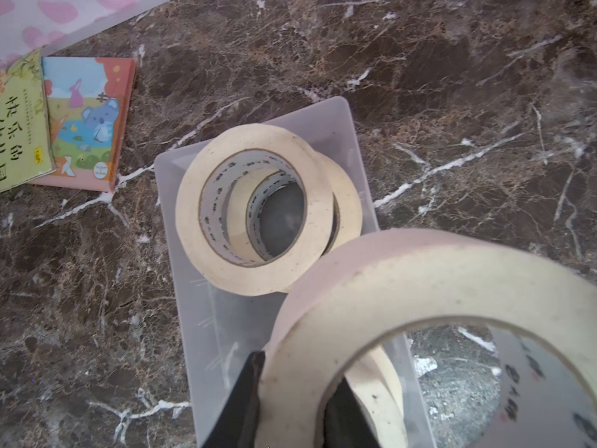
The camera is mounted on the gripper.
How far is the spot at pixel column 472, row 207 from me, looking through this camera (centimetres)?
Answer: 23.1 cm.
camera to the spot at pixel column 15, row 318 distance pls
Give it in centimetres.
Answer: About 28.2 cm from the camera.
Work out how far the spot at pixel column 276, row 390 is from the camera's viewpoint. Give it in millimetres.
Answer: Maybe 64 mm.
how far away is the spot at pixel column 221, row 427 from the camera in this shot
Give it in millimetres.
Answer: About 61 mm.
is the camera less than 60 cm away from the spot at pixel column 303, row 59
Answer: Yes
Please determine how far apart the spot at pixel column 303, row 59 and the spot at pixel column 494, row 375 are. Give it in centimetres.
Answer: My estimate is 33.0 cm.
